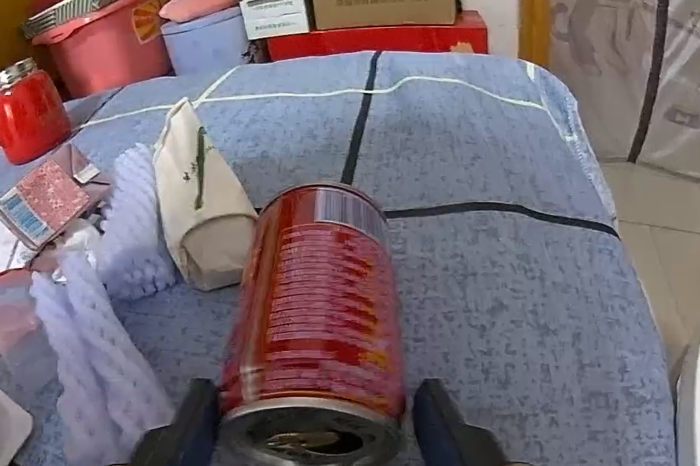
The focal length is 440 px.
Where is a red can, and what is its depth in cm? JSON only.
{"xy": [314, 398], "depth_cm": 9.2}
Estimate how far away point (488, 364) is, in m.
0.139
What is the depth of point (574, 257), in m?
0.167
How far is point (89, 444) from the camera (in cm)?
12.6
